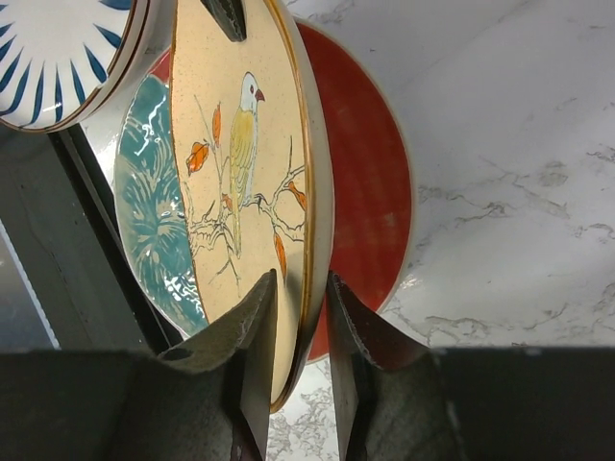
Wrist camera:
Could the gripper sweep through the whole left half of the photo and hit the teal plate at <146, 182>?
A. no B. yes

B. yes

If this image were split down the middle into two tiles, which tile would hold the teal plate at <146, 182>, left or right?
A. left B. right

A. left

